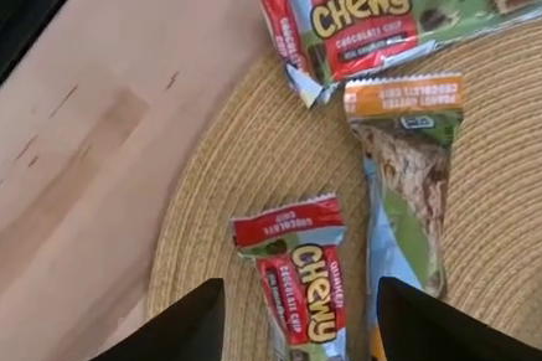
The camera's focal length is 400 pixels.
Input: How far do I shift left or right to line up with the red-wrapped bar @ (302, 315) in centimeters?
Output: 0.4 centimetres right
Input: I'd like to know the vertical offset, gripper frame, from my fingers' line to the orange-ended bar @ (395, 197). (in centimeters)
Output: 1.4 centimetres up
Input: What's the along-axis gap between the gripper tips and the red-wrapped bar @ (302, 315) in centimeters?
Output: 3.1 centimetres
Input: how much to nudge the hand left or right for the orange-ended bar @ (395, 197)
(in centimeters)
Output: 3.7 centimetres right
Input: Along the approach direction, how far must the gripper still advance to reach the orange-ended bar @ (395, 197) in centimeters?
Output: 4.3 centimetres
